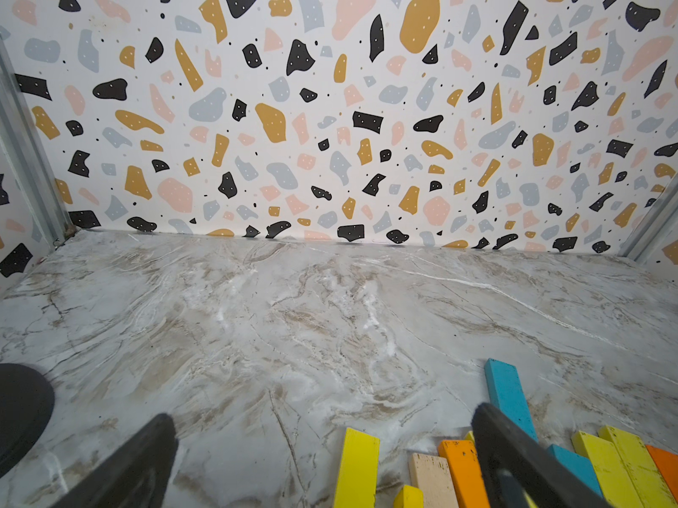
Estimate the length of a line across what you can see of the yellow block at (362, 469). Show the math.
Real size ≈ 3.0 cm
Opposite edges: (339, 467), (377, 471)
Size in pixels = √((377 - 339)² + (471 - 467)²) = 38 px
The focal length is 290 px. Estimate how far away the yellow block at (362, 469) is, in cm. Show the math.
Depth = focal length · real size / size in pixels = 290 · 3.0 / 38 = 22.9 cm
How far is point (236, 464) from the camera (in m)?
0.23
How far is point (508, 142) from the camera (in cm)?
52.3
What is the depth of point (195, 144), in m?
0.47
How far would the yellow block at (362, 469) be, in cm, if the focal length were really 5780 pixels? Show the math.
Depth = focal length · real size / size in pixels = 5780 · 3.0 / 38 = 456.3 cm
